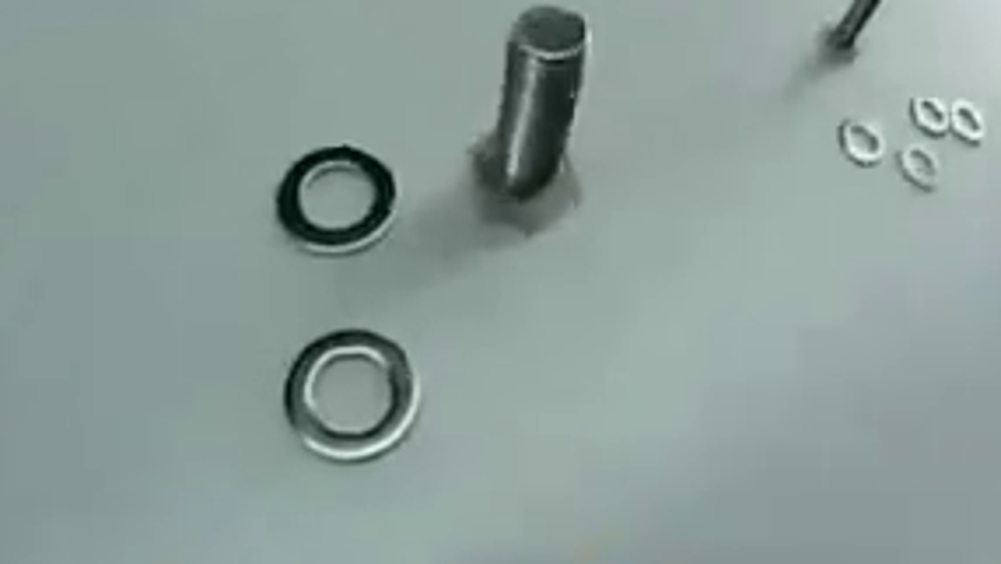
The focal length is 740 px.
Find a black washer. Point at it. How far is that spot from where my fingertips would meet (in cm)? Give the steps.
Where the fingertips would meet: pixel (434, 558), depth ≈ 12.4 cm
Black washer: pixel (330, 239), depth ≈ 21.4 cm
Forward = object depth - fingertip depth = 21.4 - 12.4 = 9.0 cm
Right of the fingertips ≈ -3.2 cm
Down from the fingertips ≈ -6.0 cm
Distance = √(forward² + right² + down²) = √(9.0² + (-3.2)² + (-6.0)²) = 11.3 cm
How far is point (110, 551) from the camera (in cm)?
17.5
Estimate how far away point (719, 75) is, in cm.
24.6
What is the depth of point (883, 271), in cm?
21.5
